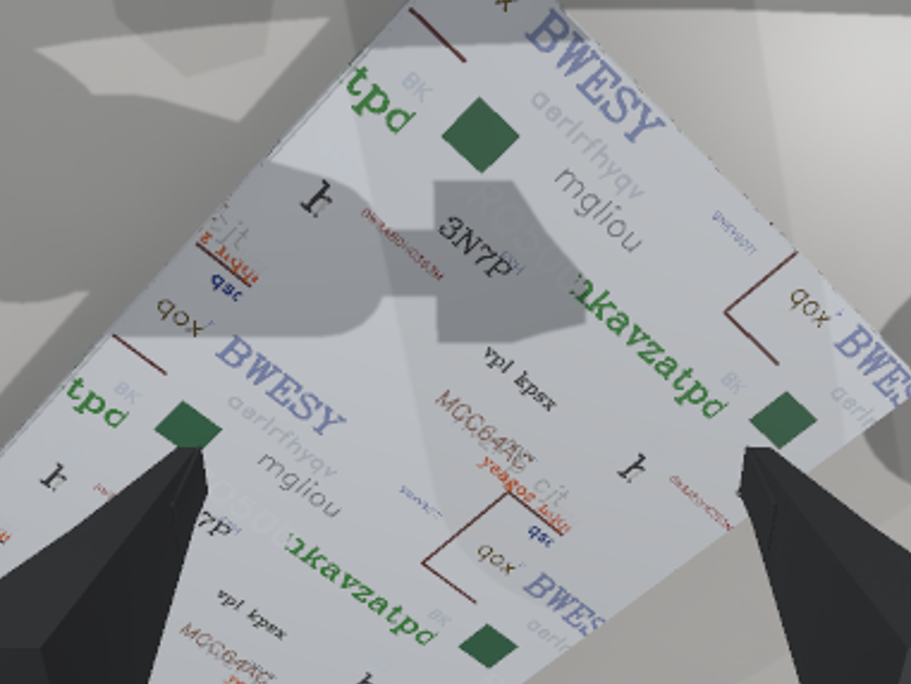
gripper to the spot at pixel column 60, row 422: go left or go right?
left
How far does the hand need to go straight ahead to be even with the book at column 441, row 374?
52 mm along the approach axis.
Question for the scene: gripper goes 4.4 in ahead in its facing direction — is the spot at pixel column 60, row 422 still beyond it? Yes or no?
No
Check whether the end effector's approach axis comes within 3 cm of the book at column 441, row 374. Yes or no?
Yes
